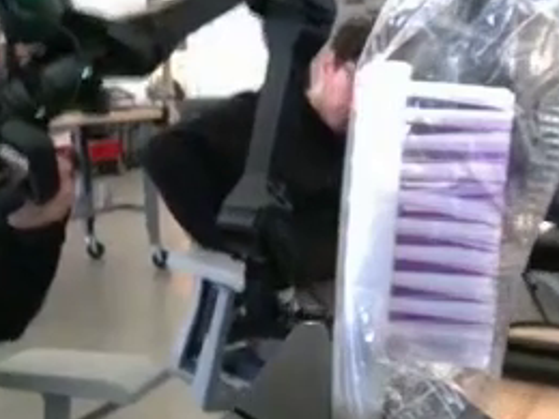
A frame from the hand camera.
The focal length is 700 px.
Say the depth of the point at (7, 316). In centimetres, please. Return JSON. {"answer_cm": 73.7}
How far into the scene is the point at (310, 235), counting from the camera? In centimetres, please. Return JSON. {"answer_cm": 83.3}
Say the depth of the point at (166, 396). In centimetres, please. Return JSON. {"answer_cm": 262.8}
